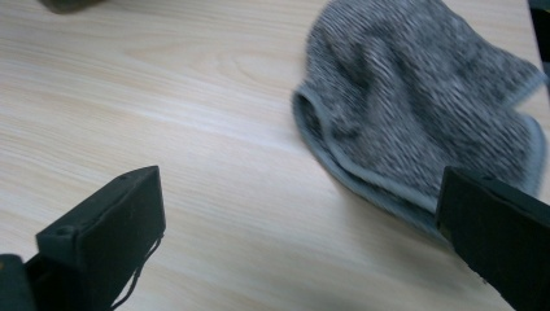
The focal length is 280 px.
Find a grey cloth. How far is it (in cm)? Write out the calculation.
Pixel: (409, 93)
Opposite edges: (310, 36), (536, 192)
Size in the image = √((536 - 310)² + (192 - 36)²) = 275 px
Physical size ≈ 14.7 cm
Distance from the camera = focal length · physical size / size in the image = 280 · 14.7 / 275 = 15.0 cm
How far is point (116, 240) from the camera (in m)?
0.063
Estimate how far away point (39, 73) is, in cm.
21.3
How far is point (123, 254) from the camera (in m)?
0.065
